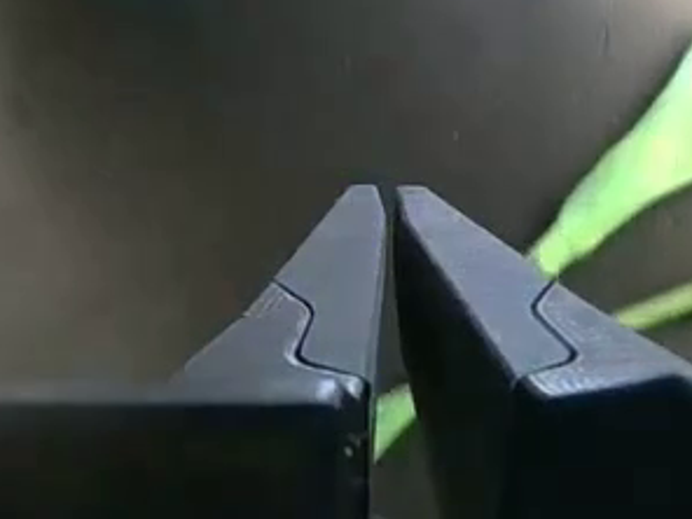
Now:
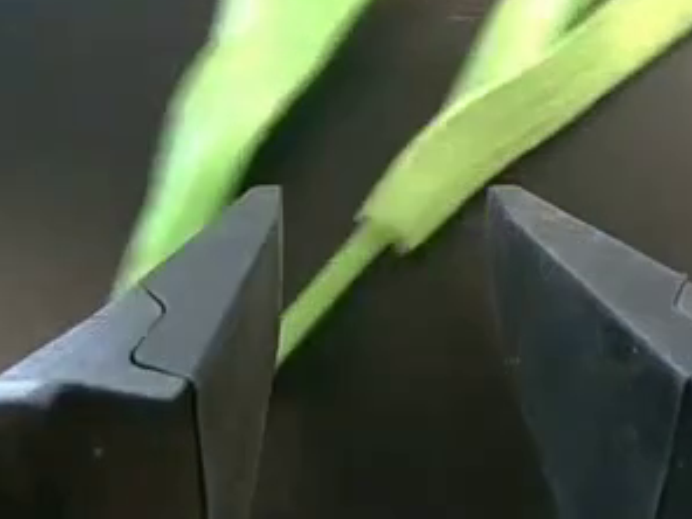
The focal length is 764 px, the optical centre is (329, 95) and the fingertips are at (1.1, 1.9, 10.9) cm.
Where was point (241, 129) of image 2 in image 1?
[650, 189]
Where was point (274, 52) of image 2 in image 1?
[687, 154]
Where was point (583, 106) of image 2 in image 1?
out of view
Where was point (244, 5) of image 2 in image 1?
[673, 113]
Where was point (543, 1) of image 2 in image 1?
out of view
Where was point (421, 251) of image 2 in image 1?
out of view
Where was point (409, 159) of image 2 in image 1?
out of view
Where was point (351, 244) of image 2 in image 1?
[676, 294]
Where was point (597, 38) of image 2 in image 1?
out of view
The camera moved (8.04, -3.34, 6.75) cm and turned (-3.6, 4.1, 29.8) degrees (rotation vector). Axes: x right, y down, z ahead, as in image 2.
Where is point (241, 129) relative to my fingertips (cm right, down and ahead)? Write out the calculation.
Match in image 1: (650, 189)
Lens distortion: small
Without the rotation = (650, 189) rotated by (3.6, -4.1, -29.8) degrees = (582, -13)
Parallax in x = 582 − 241 = 341 px
Pixels from centre = 582 − 329 = 253 px
Depth = (focal length × move right − pixels from centre × move ahead) ÷ parallax = (764 × 8.04 − 253 × 6.75) ÷ 341 = (6142.56 − 1707.75) ÷ 341 = 4434.81 ÷ 341 = 13.0 cm
Right of the camera = (x − centre x) × depth ÷ focal length = (241 − 329) × 13.0 ÷ 764 = -1.5 cm
Down from the camera = (y − centre y) × depth ÷ focal length = (129 − 95) × 13.0 ÷ 764 = 0.6 cm
Offset = (right, down, depth) − fingertips = (-1.5, 0.6, 13.0) − (1.1, 1.9, 10.9) = (-2.6, -1.3, 2.1) cm
Would closing now pinch that exact spot? no
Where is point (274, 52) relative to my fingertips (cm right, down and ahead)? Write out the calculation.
Match in image 1: (687, 154)
Lens distortion: small
Without the rotation = (687, 154) rotated by (3.6, -4.1, -29.8) degrees = (597, -60)
Parallax in x = 597 − 274 = 323 px
Pixels from centre = 597 − 329 = 268 px
Depth = (focal length × move right − pixels from centre × move ahead) ÷ parallax = (764 × 8.04 − 268 × 6.75) ÷ 323 = (6142.56 − 1809) ÷ 323 = 4333.56 ÷ 323 = 13.4 cm
Right of the camera = (x − centre x) × depth ÷ focal length = (274 − 329) × 13.4 ÷ 764 = -1.0 cm
Down from the camera = (y − centre y) × depth ÷ focal length = (52 − 95) × 13.4 ÷ 764 = -0.8 cm
Offset = (right, down, depth) − fingertips = (-1.0, -0.8, 13.4) − (1.1, 1.9, 10.9) = (-2.1, -2.7, 2.5) cm
Would closing now pinch that exact spot? no
